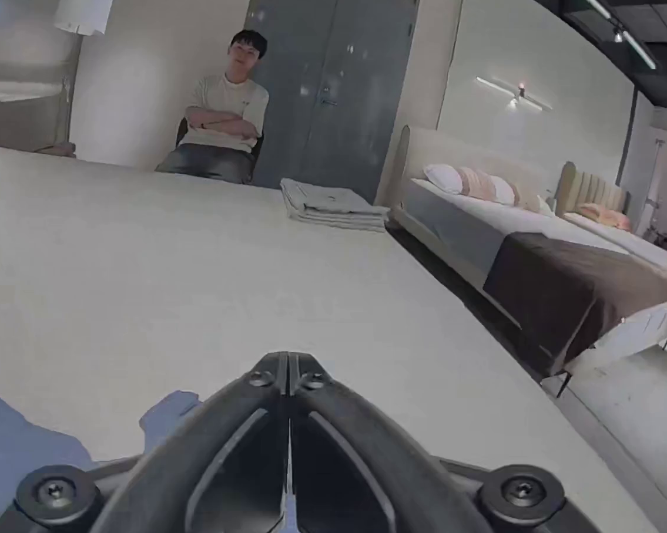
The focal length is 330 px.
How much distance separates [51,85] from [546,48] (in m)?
4.772

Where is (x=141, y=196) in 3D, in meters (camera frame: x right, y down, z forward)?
(-0.508, -0.173, 0.775)

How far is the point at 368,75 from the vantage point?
2492 millimetres

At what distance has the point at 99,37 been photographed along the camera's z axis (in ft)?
5.669

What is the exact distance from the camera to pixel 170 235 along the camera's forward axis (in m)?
0.619

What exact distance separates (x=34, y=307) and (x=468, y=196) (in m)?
2.689

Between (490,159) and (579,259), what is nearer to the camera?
(579,259)

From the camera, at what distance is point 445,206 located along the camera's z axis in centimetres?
216.4

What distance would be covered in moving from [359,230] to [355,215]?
1.85 inches

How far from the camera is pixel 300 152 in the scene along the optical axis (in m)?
2.656

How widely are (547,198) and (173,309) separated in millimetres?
4246

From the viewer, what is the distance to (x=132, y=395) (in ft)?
0.910

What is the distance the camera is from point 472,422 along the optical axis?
1.202 ft

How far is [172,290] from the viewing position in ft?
1.497

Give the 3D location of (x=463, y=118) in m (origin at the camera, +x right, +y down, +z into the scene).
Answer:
(1.284, -1.357, 2.839)

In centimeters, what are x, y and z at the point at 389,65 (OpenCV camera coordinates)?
(52.1, -169.6, 249.0)

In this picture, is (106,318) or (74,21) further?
(74,21)

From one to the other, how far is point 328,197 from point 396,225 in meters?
1.919

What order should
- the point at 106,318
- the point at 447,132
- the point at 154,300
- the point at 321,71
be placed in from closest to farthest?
1. the point at 106,318
2. the point at 154,300
3. the point at 321,71
4. the point at 447,132

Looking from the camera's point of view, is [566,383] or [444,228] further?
[444,228]

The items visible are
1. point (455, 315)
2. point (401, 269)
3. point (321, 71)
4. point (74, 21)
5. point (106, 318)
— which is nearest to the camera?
point (106, 318)

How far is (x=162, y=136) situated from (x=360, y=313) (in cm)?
244.3

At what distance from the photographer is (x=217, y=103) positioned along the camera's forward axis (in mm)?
1496
